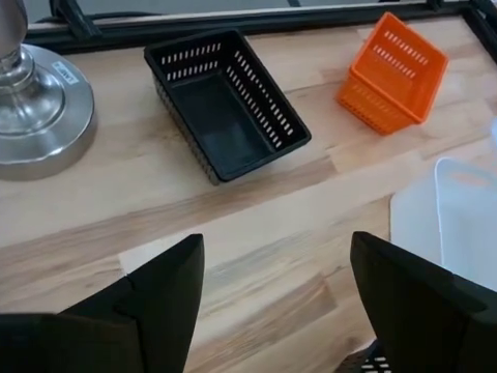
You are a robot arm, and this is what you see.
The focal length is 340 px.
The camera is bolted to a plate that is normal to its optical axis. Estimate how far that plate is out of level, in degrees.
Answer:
29
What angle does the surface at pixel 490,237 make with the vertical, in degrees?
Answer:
8
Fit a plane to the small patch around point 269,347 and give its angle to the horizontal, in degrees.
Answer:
0
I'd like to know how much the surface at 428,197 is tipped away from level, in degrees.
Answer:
82
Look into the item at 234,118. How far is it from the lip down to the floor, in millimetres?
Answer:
56
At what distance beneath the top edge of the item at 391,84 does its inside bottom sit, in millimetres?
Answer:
55
